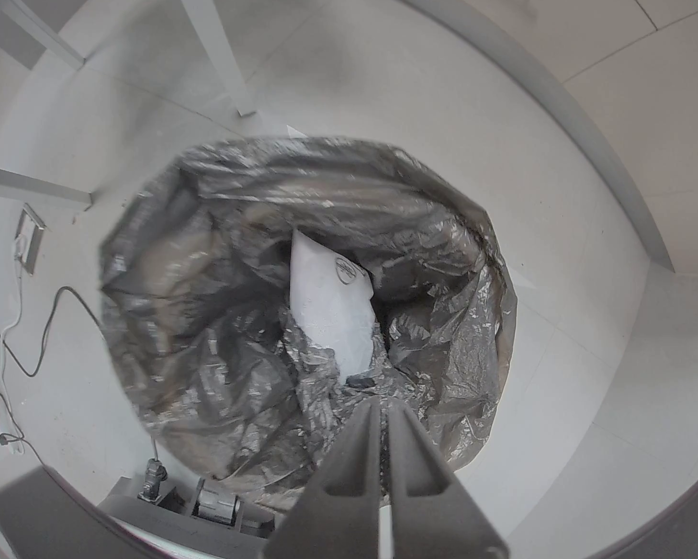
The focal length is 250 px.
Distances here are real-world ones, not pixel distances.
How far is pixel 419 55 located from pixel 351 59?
14.1cm

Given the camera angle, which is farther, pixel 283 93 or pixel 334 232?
pixel 283 93

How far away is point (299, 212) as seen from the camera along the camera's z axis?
114 millimetres

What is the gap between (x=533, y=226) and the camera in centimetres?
42.3

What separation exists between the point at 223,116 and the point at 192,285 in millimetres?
367

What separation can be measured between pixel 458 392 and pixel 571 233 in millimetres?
583

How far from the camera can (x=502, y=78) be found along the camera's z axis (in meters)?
0.39

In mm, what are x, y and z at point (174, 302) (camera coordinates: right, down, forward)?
(-90, 12, 114)

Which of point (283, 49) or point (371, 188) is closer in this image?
point (371, 188)

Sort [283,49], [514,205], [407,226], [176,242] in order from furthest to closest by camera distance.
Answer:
[514,205] > [283,49] > [407,226] > [176,242]

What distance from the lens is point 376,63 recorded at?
356mm

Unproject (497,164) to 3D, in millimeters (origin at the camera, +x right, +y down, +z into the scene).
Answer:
(285, -225, 401)

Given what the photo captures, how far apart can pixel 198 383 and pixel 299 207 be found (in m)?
0.11

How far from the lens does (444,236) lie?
0.429ft

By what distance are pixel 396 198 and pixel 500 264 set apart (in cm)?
6.9

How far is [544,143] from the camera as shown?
41.2cm

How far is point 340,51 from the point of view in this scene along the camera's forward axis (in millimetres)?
346

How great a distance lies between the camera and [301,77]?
0.34 metres

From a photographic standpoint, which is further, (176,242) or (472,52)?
(472,52)

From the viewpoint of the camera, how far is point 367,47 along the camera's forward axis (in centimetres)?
35.1

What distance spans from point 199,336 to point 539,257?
57.9cm

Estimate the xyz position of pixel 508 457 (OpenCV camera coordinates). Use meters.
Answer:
(0.394, 0.465, 0.476)

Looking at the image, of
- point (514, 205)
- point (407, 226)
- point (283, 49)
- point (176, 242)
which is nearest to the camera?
point (176, 242)
